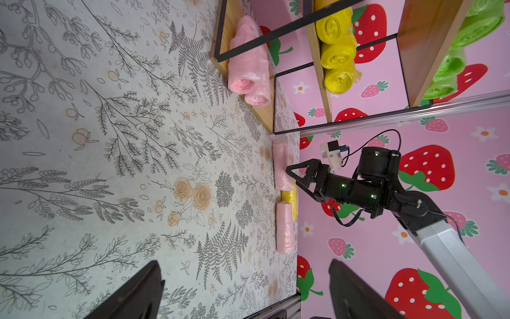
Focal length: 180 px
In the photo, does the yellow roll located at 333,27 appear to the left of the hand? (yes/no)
no
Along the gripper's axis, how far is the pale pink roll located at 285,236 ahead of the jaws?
I'd say 12.1 in.
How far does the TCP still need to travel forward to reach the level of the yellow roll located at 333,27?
Something like 9.9 in.
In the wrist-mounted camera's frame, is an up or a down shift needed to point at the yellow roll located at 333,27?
Should be up.
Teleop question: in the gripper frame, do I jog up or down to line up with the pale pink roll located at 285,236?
It's down.
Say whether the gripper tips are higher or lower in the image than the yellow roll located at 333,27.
The gripper tips are lower in the image.
